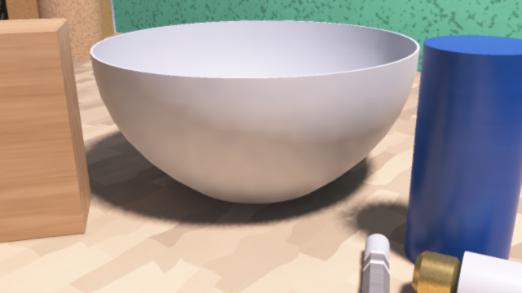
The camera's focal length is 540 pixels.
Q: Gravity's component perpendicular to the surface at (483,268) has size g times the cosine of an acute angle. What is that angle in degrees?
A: 24
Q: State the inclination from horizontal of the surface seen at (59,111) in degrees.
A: 90
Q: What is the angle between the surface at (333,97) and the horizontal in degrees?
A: 86
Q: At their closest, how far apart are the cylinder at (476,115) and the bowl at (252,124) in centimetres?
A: 1.6
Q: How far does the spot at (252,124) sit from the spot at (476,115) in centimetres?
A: 7.4
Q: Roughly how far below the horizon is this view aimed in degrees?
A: 21
